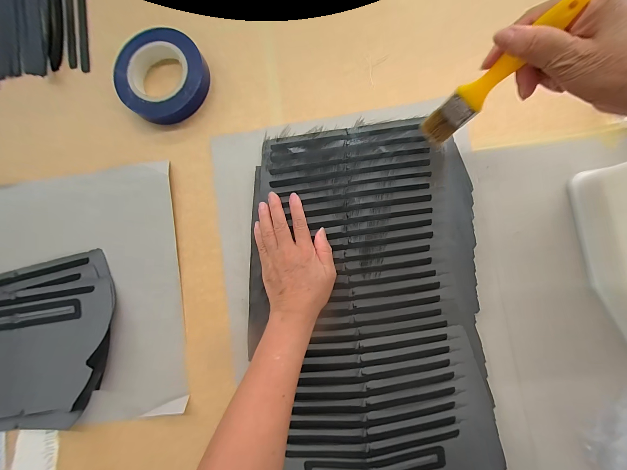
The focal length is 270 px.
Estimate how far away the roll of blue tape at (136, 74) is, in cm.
39.7
